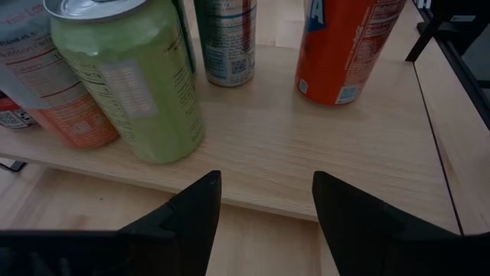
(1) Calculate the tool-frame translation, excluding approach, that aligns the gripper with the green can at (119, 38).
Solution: Left: 2.8in and up: 2.4in
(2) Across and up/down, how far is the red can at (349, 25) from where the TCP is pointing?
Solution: Right: 2.6in and up: 2.9in
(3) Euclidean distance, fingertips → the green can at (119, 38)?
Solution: About 3.9in
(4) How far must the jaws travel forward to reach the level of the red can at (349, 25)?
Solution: About 4.0in
